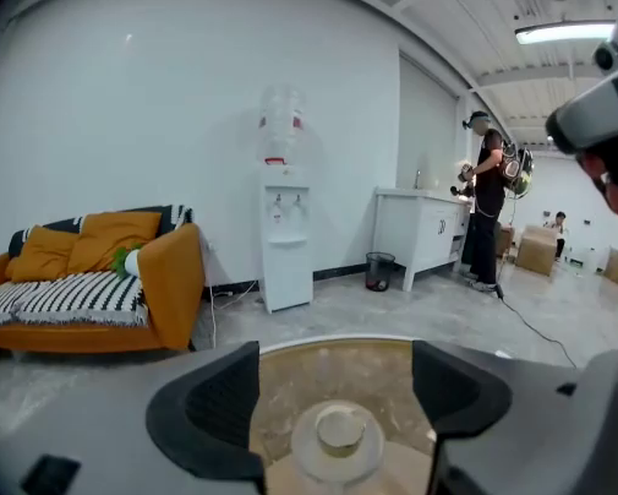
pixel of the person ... (486, 204)
